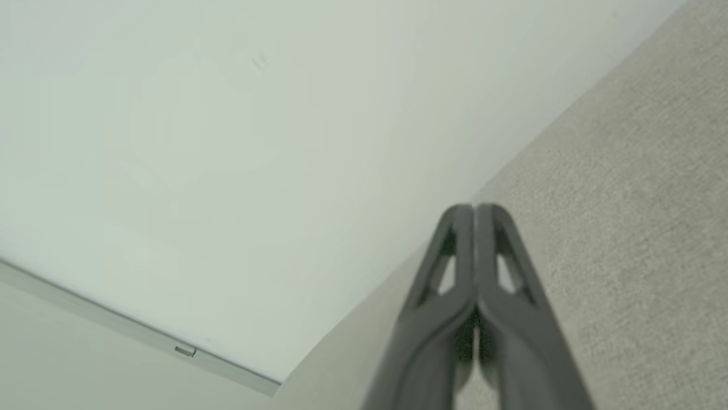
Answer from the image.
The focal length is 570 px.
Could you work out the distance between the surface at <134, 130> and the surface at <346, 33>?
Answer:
Approx. 352 mm
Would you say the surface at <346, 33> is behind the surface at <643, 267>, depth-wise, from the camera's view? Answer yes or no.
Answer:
Yes
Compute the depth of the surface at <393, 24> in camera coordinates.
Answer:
Approx. 634 mm
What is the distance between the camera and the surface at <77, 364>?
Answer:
Approx. 1090 mm
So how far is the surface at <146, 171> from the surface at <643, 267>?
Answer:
Approx. 768 mm
